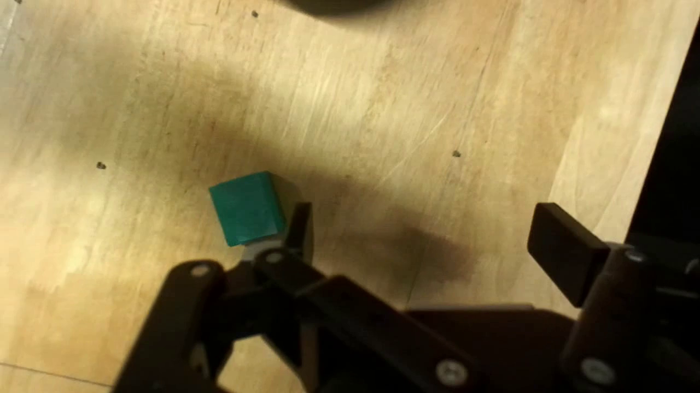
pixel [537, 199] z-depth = 297mm
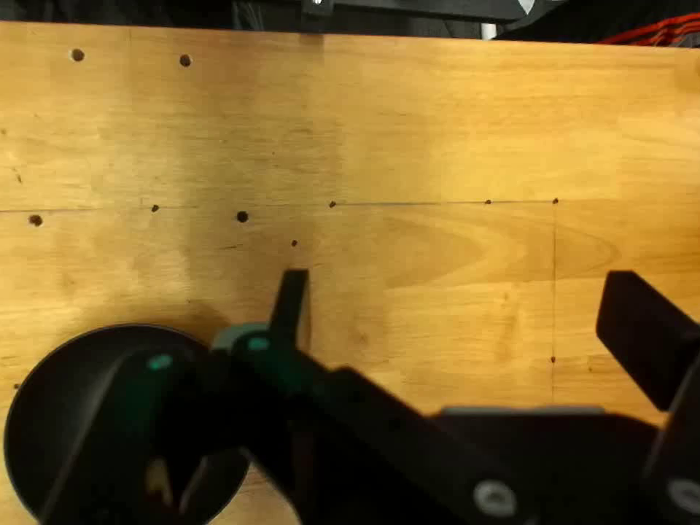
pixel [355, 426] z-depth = 82mm
